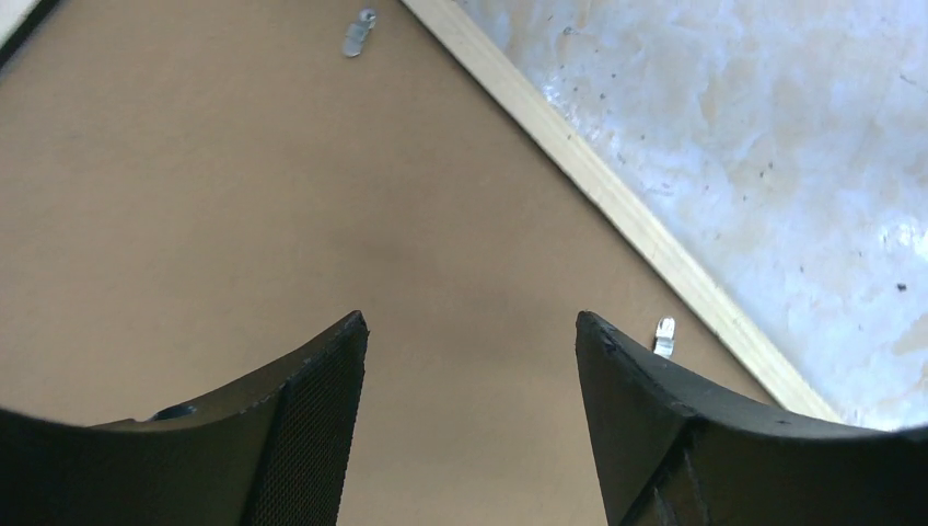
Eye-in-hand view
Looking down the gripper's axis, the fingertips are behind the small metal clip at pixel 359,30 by 13.3 cm.
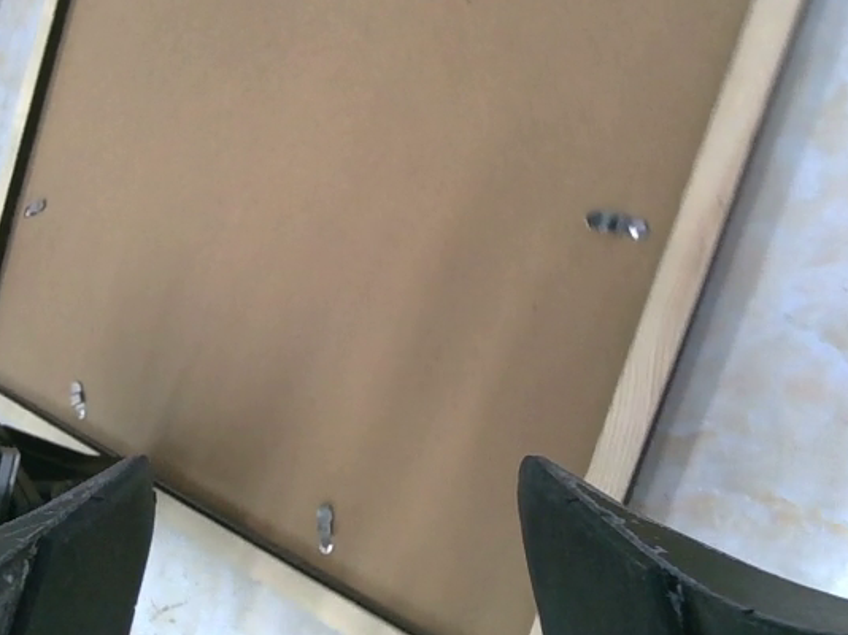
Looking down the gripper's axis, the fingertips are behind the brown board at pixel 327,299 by 16.7 cm.
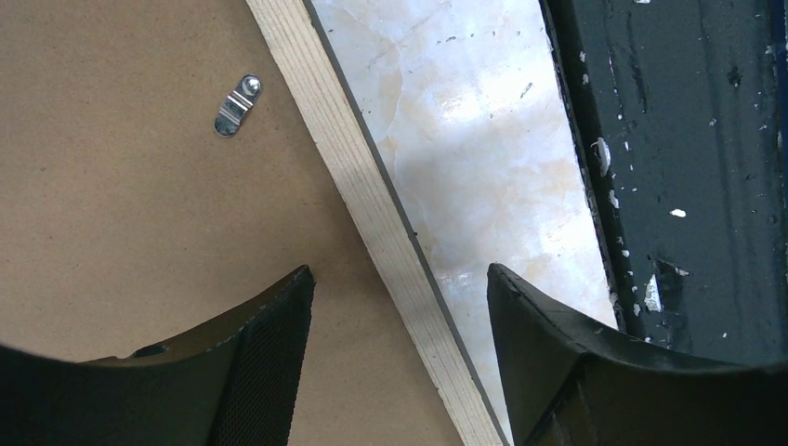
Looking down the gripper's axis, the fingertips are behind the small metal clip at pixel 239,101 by 3.4 cm.
